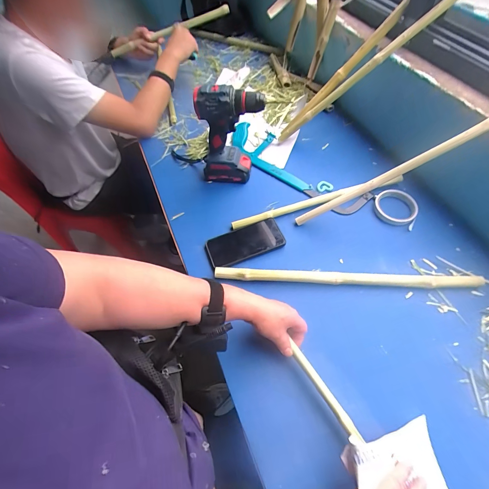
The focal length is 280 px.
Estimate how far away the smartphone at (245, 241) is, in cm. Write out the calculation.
Opposite edges: (207, 257), (280, 230)
Real size across the view ≈ 17.2 cm
Size in the image = √((280 - 207)² + (257 - 230)²) = 78 px
Distance = focal length · real size / size in the image = 280 · 17.2 / 78 = 61.7 cm
